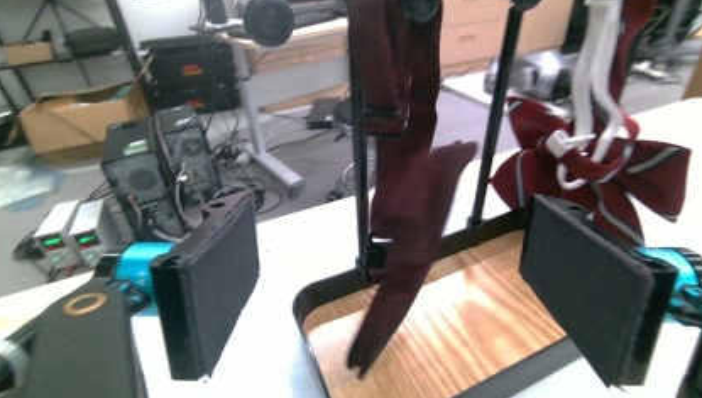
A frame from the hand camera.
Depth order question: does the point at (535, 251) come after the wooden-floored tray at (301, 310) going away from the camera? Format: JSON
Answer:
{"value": false}
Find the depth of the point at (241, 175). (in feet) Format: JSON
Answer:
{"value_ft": 5.8}
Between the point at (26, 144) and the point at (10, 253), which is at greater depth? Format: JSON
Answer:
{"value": "point at (26, 144)"}
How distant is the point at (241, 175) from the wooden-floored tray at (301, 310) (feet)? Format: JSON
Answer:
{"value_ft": 5.3}
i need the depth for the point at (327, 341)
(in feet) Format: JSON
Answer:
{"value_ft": 0.7}
